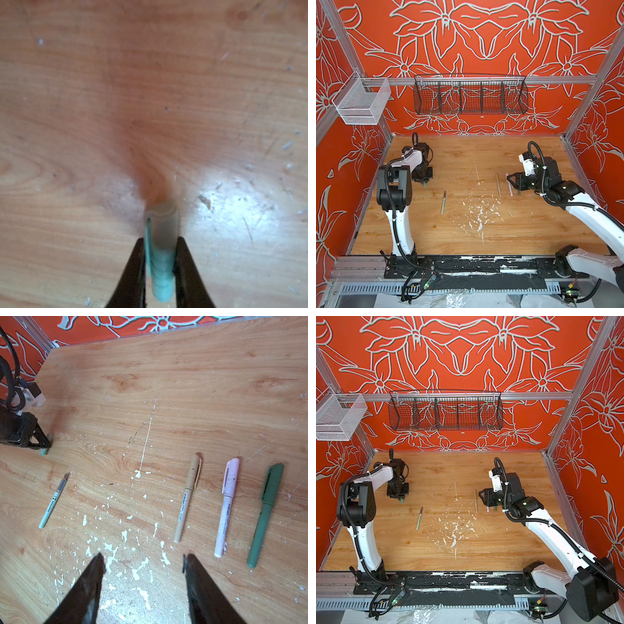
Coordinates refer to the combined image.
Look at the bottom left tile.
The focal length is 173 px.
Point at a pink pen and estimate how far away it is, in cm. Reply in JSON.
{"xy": [226, 507], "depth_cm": 24.9}
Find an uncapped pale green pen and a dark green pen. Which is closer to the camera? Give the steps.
Uncapped pale green pen: at (54, 500), depth: about 39.3 cm
Dark green pen: at (265, 515), depth: about 23.1 cm
Compare the depths: 23.1 < 39.3
Closer to the camera: dark green pen
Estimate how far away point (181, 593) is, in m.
0.245
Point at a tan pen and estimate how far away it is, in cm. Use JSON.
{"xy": [187, 499], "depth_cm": 27.6}
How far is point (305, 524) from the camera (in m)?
0.219
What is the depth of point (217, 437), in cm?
30.2
